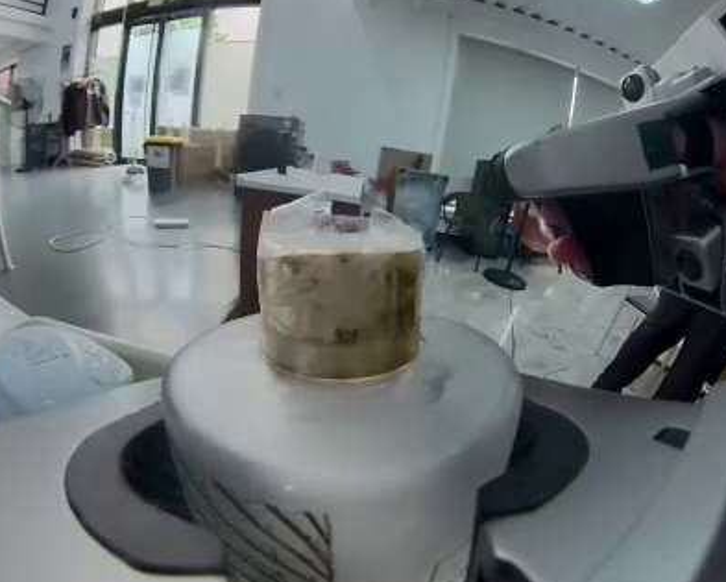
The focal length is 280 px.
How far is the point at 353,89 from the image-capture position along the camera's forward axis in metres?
2.611

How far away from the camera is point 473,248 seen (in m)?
3.015

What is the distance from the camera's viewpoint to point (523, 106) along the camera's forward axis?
2.693m

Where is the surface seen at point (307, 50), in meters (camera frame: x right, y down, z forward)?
(-0.585, -2.677, 2.367)

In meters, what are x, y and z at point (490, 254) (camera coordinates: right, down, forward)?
(1.443, -0.376, 3.046)

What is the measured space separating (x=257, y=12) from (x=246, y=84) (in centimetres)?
101.1

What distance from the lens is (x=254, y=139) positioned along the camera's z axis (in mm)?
2172

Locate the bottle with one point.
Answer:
(342,462)

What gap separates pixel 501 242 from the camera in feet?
9.890

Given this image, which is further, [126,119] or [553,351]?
[126,119]

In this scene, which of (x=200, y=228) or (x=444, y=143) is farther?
(x=444, y=143)

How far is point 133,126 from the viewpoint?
3.014 meters

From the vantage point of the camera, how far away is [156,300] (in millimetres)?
910

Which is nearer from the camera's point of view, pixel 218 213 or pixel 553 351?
pixel 553 351

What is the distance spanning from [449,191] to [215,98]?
3.348 m

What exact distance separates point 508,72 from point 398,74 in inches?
54.35

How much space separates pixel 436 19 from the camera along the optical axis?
2.189 m

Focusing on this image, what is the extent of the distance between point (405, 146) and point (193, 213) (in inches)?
93.49
